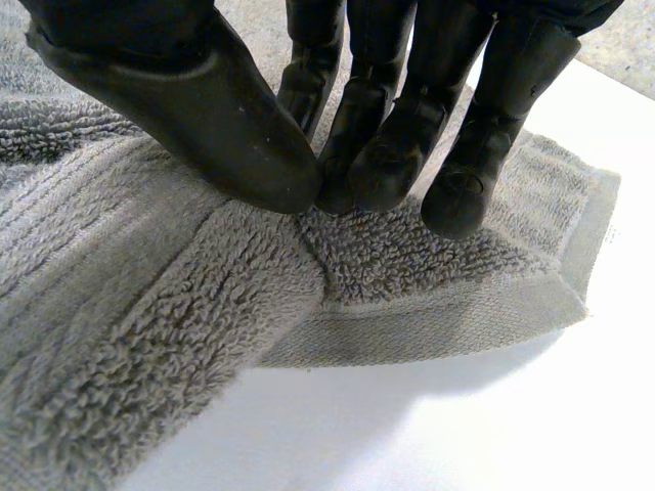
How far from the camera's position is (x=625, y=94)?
49.8cm

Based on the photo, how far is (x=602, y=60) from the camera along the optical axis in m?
0.53

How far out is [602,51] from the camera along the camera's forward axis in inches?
20.59
